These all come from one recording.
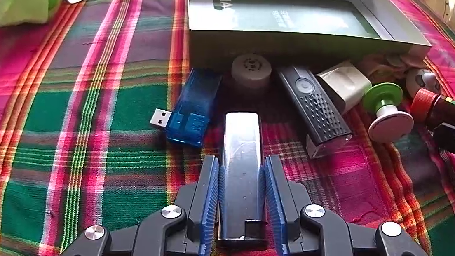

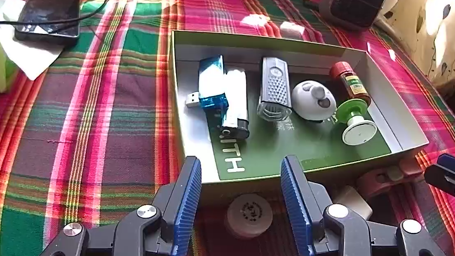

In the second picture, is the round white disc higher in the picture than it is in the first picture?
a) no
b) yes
a
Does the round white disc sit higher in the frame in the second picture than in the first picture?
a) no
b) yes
a
